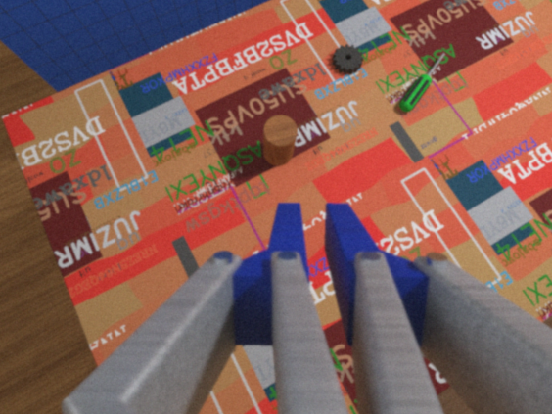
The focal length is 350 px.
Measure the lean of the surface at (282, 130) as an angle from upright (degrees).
~90 degrees.
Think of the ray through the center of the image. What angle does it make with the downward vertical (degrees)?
~11 degrees.
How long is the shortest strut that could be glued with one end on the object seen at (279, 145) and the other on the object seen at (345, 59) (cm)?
~14.2 cm.
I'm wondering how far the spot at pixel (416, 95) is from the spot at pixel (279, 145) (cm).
~23.7 cm.
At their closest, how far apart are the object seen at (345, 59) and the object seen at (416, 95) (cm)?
~8.0 cm.
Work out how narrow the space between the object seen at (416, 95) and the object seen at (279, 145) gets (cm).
~17.5 cm.
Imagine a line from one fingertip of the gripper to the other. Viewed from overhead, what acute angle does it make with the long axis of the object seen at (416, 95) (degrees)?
~53 degrees.
